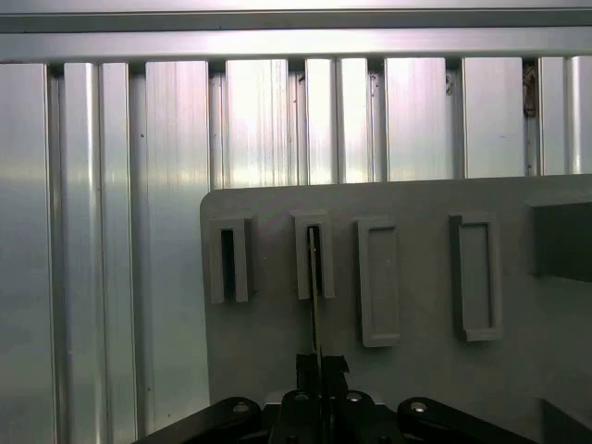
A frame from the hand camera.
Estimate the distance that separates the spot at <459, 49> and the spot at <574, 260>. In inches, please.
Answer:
~4.5 inches
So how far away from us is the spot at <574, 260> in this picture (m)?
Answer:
Its depth is about 0.154 meters.
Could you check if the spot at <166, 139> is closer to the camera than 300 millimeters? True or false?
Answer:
true
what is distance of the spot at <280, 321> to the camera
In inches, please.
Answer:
6.9 inches or so.
